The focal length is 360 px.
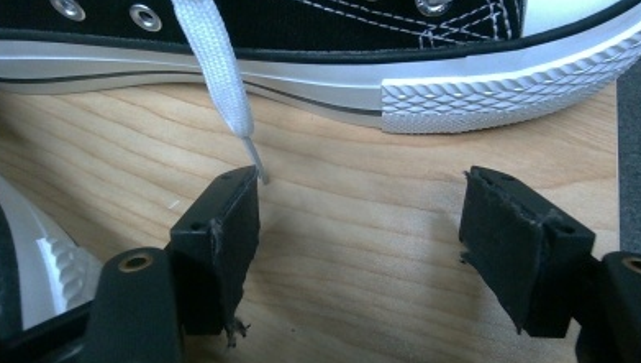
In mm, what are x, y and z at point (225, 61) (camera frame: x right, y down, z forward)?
(-22, -28, 82)

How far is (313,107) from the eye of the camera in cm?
12.2

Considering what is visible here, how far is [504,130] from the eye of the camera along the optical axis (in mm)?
122

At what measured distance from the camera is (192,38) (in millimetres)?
79

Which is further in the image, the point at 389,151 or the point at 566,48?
the point at 389,151

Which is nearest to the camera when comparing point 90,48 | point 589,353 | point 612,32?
point 589,353

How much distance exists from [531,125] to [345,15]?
0.255ft

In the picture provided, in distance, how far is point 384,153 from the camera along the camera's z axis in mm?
120

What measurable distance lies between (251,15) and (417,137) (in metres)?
0.07

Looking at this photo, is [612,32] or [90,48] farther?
[90,48]

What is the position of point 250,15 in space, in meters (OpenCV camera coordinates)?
(-0.019, -0.044, 0.093)

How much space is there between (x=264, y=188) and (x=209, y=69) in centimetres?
4.5

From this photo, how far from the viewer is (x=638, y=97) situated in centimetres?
63.5

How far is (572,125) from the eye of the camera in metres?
0.12

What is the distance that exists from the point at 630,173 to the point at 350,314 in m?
0.70

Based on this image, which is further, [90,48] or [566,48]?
[90,48]

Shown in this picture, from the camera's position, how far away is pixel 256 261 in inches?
4.20

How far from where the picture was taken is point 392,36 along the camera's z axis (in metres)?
0.09

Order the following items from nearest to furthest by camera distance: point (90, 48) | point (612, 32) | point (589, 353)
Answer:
point (589, 353) → point (612, 32) → point (90, 48)

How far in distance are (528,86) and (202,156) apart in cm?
10.2

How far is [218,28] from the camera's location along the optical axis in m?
0.08

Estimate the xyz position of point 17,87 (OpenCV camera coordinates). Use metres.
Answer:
(-0.116, -0.036, 0.136)

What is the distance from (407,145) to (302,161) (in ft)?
0.12
